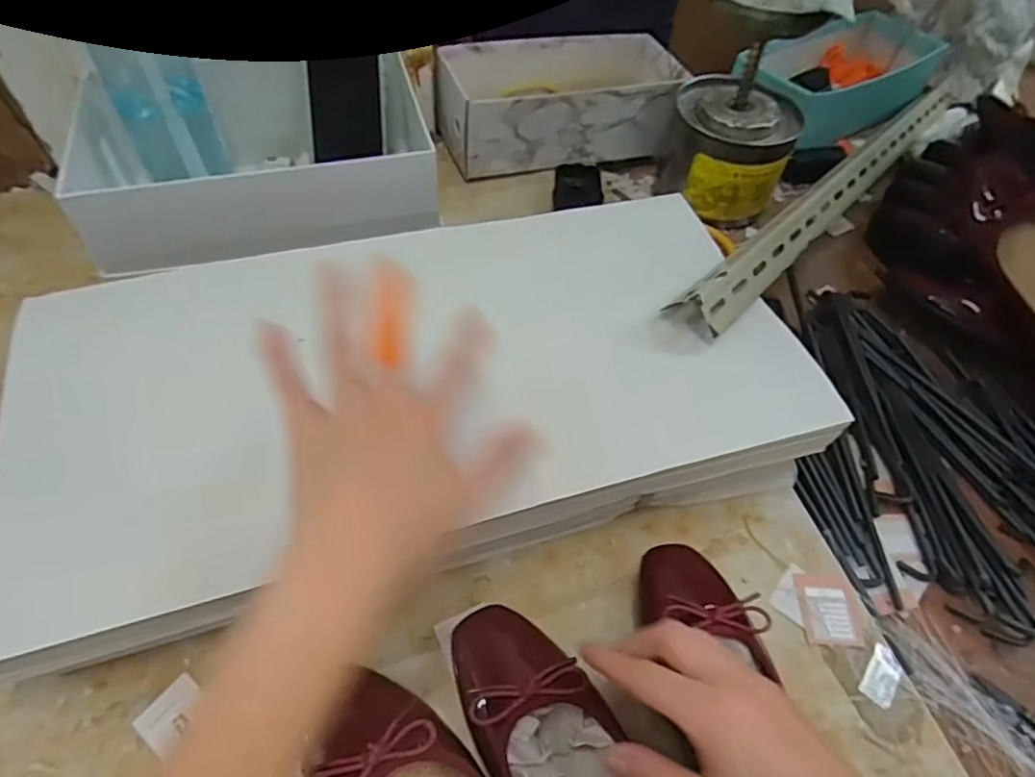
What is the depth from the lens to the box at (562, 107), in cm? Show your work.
Opposite edges: (436, 95), (691, 77)
Real size parallel to the image plane ~ 29.8 cm
Size in pixels = sqrt((691 - 436)**2 + (95 - 77)**2) = 256 px
Focal length ~ 620 px
Depth = focal length * real size / size in pixels = 620 * 29.8 / 256 = 72.2 cm
